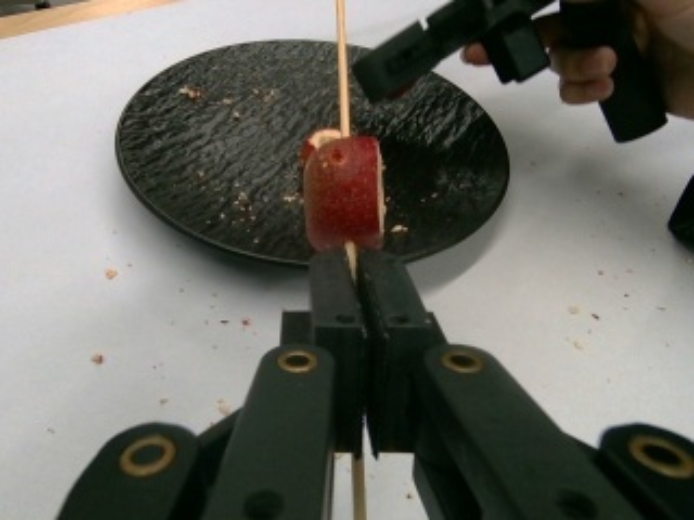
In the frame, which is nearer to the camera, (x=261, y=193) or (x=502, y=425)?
(x=502, y=425)

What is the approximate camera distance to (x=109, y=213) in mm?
223

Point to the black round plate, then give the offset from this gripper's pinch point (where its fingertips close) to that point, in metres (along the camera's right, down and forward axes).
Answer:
(202, 163), offset (-0.074, -0.058, 0.124)

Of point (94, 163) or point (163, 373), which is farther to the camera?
point (94, 163)

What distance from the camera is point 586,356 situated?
0.678ft

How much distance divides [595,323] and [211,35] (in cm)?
33.0

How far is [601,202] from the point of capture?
28.1cm

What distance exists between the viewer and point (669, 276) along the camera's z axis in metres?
0.246

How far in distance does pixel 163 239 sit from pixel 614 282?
0.217 metres

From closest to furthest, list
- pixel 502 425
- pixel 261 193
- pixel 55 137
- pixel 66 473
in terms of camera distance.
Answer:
pixel 502 425 < pixel 66 473 < pixel 261 193 < pixel 55 137

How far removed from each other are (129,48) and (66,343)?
0.827ft

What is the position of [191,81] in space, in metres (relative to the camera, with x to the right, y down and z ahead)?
(-0.095, -0.109, 0.279)

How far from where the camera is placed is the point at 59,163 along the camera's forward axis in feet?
0.796

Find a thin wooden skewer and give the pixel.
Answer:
[343, 70]

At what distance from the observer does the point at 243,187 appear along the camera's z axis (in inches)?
9.15

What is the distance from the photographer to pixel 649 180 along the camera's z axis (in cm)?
30.1

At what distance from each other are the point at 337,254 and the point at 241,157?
0.549ft

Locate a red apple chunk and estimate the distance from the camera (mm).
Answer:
(343, 196), 99 mm

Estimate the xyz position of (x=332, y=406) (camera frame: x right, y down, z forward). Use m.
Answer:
(-0.002, 0.020, 0.063)

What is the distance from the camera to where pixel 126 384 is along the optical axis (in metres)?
0.168
